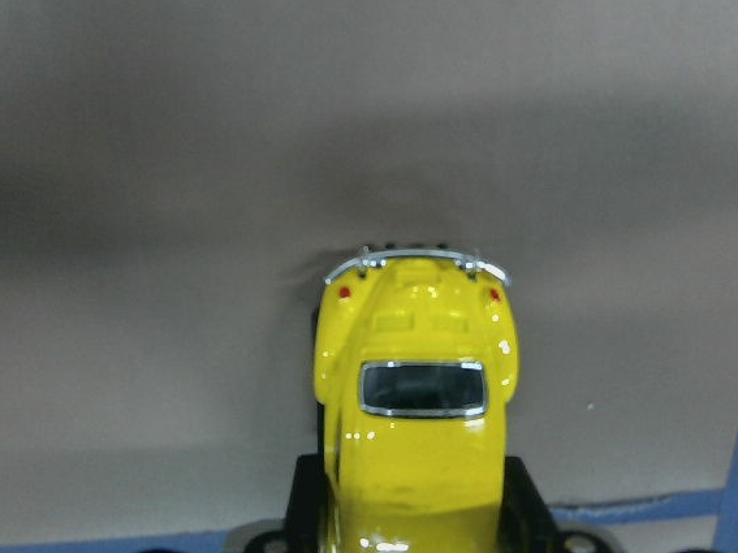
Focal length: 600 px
Find the distance between the spot at (573, 446) and the camera.
[A] 913 mm
[B] 529 mm
[C] 178 mm
[D] 307 mm
Answer:
C
How distant is the spot at (254, 263) from the spot at (224, 548)?
[A] 30 mm
[B] 64 mm
Answer:
B
distance the spot at (573, 446) and the spot at (641, 489)
[A] 63 mm
[B] 30 mm
[C] 131 mm
Answer:
B
How far away does the spot at (224, 548) sit from the point where this was shot?
[A] 27 mm
[B] 56 mm
[C] 118 mm
[D] 246 mm
Answer:
C
Depth to the spot at (254, 263), please.
[A] 87 mm
[B] 251 mm
[C] 148 mm
Answer:
C
What is the Euclidean distance between the spot at (94, 323) and the spot at (711, 367)?
[A] 168 mm
[B] 312 mm
[C] 580 mm
Answer:
A
camera distance: the spot at (641, 489) less than the spot at (94, 323)?
[A] Yes
[B] No
Answer:
B
